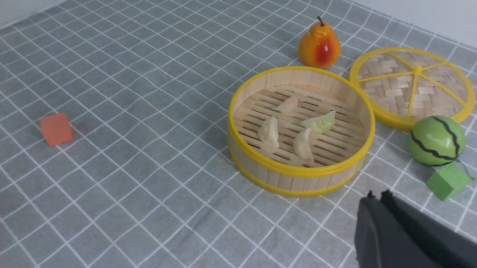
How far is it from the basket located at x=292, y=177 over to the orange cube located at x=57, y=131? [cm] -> 37.4 cm
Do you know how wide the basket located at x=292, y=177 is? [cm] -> 21.2 cm
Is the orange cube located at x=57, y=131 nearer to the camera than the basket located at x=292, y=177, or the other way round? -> the basket
